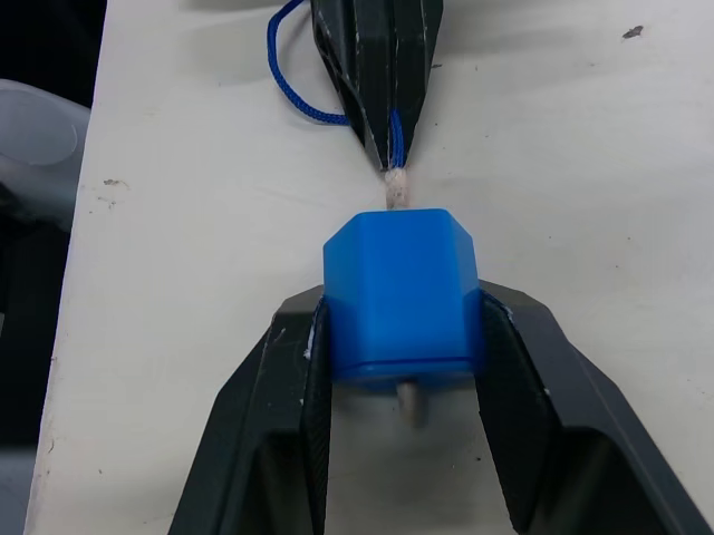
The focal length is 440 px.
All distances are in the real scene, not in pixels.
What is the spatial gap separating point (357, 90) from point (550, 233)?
0.187ft

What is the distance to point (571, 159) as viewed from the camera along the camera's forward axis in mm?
111

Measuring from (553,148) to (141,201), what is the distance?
109mm

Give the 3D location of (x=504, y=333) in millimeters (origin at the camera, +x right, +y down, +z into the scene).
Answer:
(24, 11, 71)

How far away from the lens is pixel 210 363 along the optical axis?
0.10 meters

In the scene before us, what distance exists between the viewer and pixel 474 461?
0.277ft

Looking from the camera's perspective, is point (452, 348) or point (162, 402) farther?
point (162, 402)

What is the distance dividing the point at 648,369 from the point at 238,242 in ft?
0.32

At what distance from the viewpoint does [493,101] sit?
0.12 metres

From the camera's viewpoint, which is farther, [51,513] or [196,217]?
[196,217]

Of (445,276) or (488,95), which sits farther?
(488,95)

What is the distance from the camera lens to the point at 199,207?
0.373 ft

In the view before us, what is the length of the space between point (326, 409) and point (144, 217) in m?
0.07

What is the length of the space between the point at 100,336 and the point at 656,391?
4.81 inches

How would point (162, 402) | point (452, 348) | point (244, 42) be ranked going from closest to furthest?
point (452, 348), point (162, 402), point (244, 42)

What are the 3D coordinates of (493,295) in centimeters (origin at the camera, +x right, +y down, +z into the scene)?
(2.5, 0.6, 8.1)

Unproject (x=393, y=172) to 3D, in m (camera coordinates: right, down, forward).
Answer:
(0.009, -0.022, 0.107)

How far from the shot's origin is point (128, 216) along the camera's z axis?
0.11 m

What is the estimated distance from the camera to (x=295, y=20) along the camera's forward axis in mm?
138

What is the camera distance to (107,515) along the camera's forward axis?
0.285 feet

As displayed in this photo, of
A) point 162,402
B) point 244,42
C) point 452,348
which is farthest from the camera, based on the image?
point 244,42

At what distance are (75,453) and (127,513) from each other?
0.02m

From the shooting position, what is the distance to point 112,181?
0.389ft
